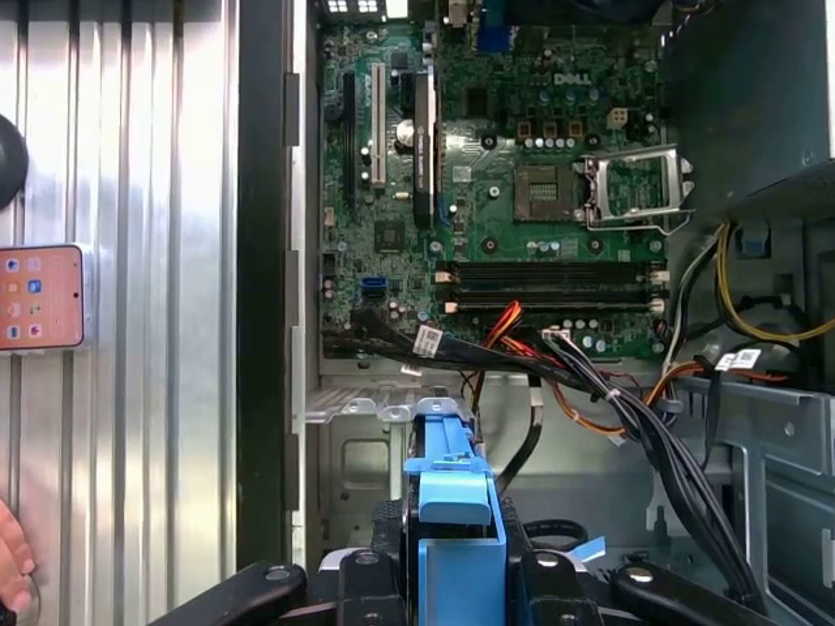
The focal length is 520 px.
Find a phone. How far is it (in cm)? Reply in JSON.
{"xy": [39, 299], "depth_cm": 37.6}
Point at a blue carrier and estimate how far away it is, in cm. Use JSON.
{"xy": [455, 514], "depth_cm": 12.5}
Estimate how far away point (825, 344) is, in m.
0.354
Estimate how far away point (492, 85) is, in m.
0.373
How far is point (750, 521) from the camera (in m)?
0.273
